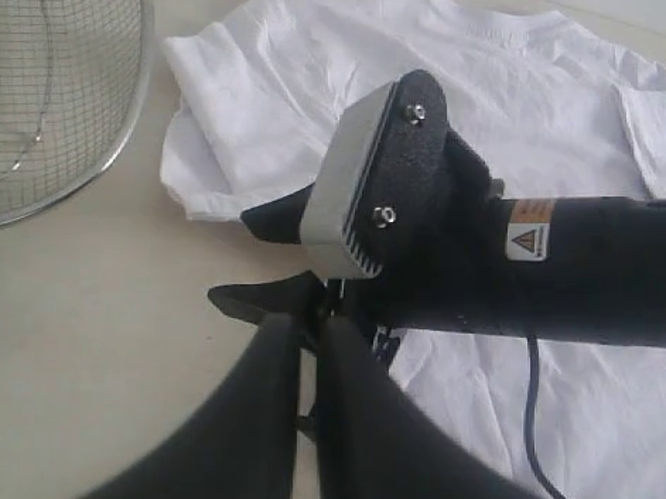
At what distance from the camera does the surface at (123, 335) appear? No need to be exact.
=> Around 14 in.
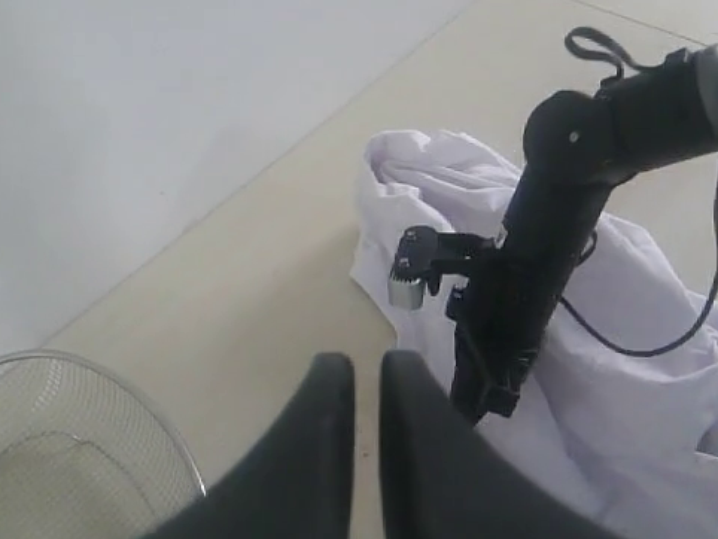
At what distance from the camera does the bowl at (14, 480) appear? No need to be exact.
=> Around 25 in.
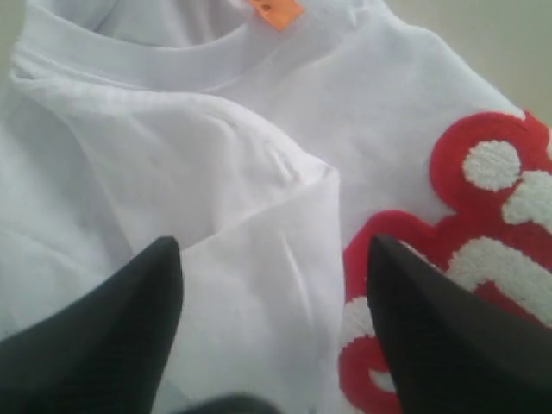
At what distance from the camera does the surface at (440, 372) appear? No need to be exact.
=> Around 3 in.
